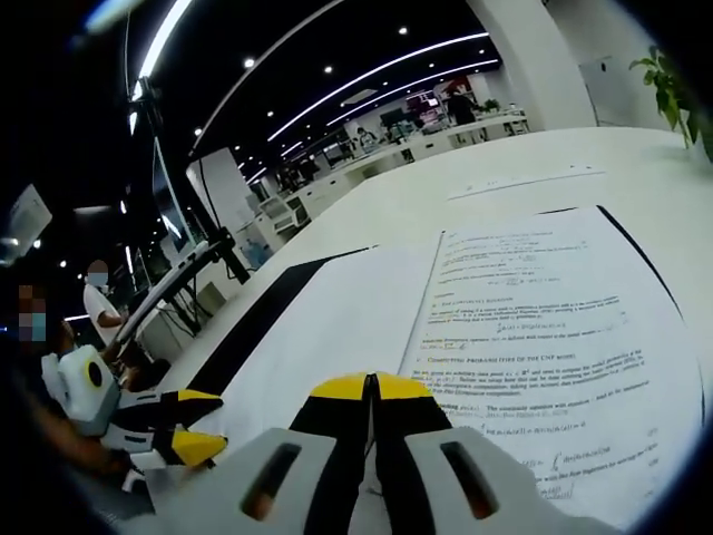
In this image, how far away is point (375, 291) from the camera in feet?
0.706

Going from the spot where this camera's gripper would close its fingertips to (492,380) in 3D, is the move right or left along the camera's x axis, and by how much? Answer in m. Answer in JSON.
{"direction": "right", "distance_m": 0.058}

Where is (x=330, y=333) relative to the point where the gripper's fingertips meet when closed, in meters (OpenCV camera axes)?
(-0.034, -0.010, 0.069)

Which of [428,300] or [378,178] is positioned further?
[378,178]

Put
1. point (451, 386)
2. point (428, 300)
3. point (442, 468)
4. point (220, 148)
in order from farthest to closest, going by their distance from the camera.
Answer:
point (220, 148) → point (428, 300) → point (451, 386) → point (442, 468)

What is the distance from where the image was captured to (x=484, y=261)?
173 mm

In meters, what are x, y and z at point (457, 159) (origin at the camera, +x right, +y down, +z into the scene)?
(0.269, -0.334, 0.596)

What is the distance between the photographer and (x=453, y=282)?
170 millimetres

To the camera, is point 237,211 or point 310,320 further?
point 237,211

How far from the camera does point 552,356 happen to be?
84 mm

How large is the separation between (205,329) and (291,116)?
578.1 centimetres

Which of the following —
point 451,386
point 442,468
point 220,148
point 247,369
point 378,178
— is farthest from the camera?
point 220,148

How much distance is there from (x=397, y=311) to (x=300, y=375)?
9.0 cm

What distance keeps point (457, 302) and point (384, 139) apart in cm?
567.2

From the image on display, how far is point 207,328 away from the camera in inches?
14.93

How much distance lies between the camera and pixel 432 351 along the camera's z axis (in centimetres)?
12.9

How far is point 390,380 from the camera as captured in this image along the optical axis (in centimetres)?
10.0

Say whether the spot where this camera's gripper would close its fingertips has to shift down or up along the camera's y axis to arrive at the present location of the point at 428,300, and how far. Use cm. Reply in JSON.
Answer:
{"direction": "up", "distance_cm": 4.2}

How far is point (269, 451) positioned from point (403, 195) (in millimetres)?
500

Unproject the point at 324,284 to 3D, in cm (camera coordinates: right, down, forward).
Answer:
(-5.0, 1.4, 28.6)

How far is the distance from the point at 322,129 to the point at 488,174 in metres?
5.996

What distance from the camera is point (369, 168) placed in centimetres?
293.4

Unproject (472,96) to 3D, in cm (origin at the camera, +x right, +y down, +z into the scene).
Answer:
(288.7, -476.8, 450.0)

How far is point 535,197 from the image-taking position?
0.760 feet

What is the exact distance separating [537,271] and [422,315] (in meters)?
0.090

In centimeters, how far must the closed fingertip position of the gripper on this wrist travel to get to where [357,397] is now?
4.7

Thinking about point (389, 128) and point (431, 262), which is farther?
point (389, 128)
